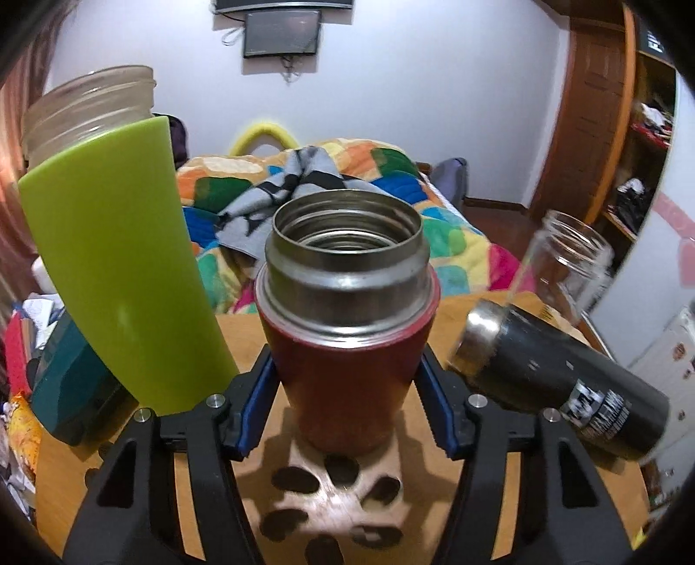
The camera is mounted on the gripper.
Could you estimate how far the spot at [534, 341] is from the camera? About 12.6 centimetres.
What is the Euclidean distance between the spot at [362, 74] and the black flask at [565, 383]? Straight line: 162.7 centimetres.
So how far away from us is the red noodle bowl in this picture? There isn't a red noodle bowl in this view.
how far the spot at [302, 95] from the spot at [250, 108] I get 29.9 centimetres.
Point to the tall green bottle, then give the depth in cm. [117, 270], 5.5 centimetres
